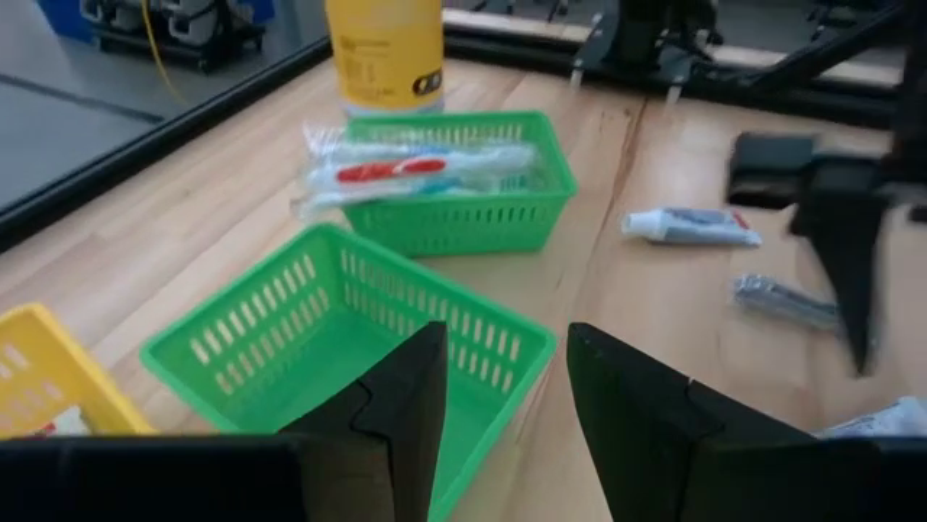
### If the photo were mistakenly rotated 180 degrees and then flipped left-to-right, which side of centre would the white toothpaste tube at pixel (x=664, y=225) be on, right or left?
right

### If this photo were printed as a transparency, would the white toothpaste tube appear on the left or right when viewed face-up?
right

